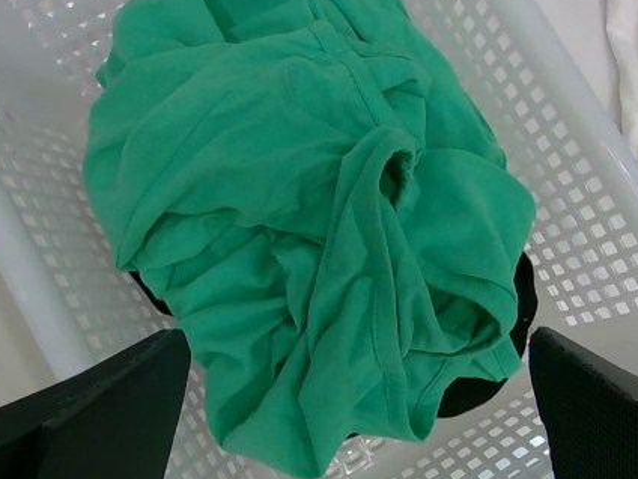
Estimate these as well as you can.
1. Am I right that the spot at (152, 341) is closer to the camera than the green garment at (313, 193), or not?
yes
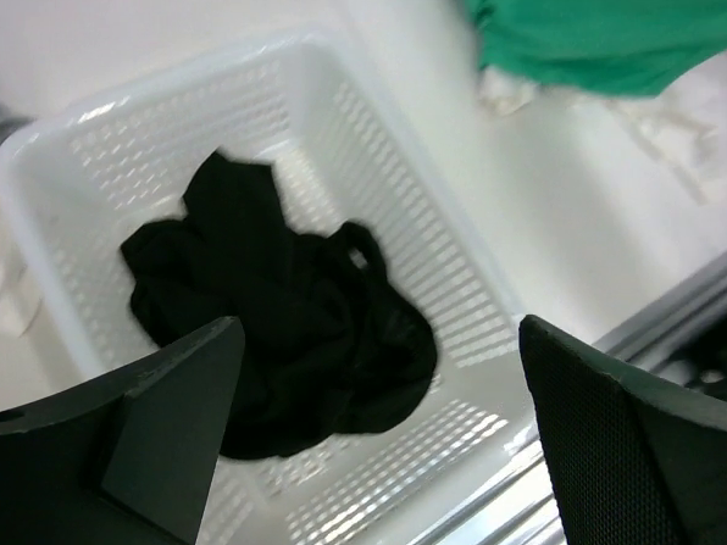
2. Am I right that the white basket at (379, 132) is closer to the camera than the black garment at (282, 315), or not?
no
